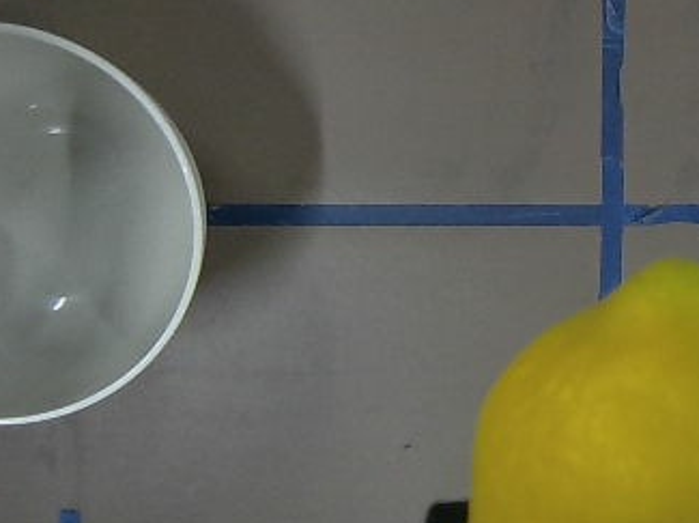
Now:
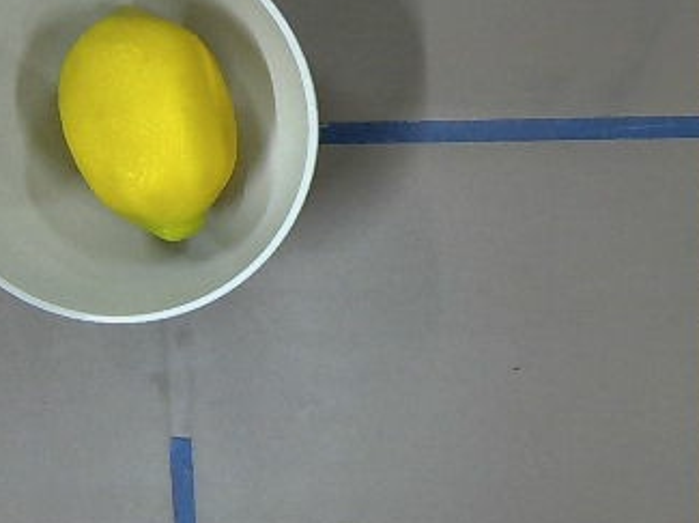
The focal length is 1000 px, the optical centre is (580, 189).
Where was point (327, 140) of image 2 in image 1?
[222, 223]
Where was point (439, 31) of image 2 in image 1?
[335, 116]
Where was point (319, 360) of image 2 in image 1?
[210, 437]
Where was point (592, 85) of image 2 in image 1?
[488, 173]
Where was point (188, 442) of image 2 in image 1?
[77, 514]
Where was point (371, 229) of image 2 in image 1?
[263, 310]
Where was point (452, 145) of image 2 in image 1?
[347, 229]
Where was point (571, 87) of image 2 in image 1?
[466, 174]
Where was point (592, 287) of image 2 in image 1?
[485, 369]
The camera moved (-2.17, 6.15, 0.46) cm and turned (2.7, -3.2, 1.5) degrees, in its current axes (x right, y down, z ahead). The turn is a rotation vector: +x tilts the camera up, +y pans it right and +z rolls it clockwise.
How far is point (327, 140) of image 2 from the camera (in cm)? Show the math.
Same point in image 1: (222, 223)
Lens distortion: small
With the camera's turn undone = (222, 223) rotated by (-2.7, 3.2, -1.5) degrees = (285, 278)
Parallax in y = 278 - 140 = 138 px
Pixels from centre = 278 - 189 = 89 px
Depth = (focal length * move down - pixels from centre * move ahead) / parallax = (1000 * 6.15 - 89 * 0.46) / 138 = (6150 - 40.94) / 138 = 6109.06 / 138 = 44.3 cm
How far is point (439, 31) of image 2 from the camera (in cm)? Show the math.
Same point in image 1: (335, 116)
Lens distortion: small
With the camera's turn undone = (335, 116) rotated by (-2.7, 3.2, -1.5) degrees = (393, 169)
Parallax in y = 169 - 31 = 138 px
Pixels from centre = 169 - 189 = -20 px
Depth = (focal length * move down - pixels from centre * move ahead) / parallax = (1000 * 6.15 - (-20) * 0.46) / 138 = (6150 - (-9.2)) / 138 = 6159.2 / 138 = 44.6 cm
